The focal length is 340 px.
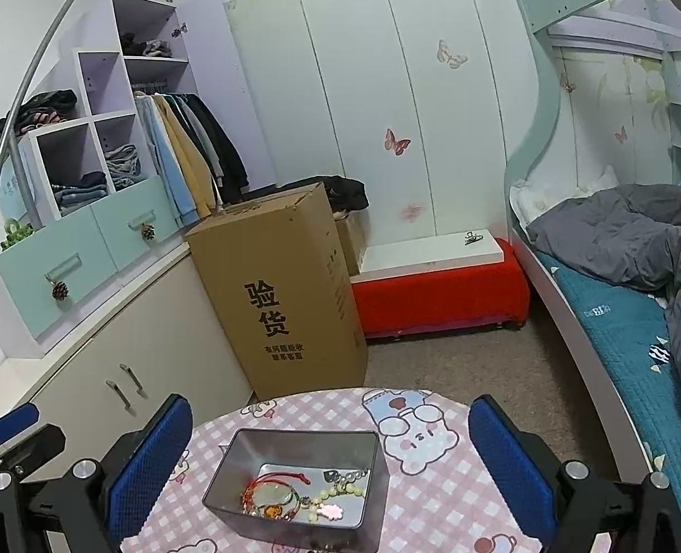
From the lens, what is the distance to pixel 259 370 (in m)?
1.310

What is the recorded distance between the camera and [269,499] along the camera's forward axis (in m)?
0.287

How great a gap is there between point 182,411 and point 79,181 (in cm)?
113.6

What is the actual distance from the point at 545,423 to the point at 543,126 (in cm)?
128.6

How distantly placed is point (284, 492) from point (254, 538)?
60 millimetres

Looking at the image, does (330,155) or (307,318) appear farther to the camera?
(330,155)

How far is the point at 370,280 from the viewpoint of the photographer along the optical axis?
1.484 m

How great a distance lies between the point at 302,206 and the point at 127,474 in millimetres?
989

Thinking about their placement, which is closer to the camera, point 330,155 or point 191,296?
point 191,296

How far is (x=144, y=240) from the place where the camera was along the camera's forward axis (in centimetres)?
104.6

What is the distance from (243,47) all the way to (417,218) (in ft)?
4.046

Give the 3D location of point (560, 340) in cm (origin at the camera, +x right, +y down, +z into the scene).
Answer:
(99.1, 26.8, 129.6)

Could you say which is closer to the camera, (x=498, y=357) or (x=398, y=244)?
(x=498, y=357)

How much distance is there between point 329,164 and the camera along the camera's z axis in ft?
5.292

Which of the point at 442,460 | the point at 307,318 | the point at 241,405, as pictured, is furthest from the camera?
the point at 241,405

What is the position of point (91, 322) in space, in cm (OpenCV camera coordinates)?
(-66.4, 11.0, 73.8)

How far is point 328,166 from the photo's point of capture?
1.616 m

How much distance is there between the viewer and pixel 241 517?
22.0 centimetres

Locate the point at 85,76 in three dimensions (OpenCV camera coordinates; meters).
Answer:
(-0.986, -0.819, 0.900)

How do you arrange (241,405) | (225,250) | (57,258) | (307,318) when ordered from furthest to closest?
1. (241,405)
2. (307,318)
3. (225,250)
4. (57,258)

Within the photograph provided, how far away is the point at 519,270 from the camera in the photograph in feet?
4.311

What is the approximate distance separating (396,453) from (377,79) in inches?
60.36

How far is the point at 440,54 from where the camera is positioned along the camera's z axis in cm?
128.0
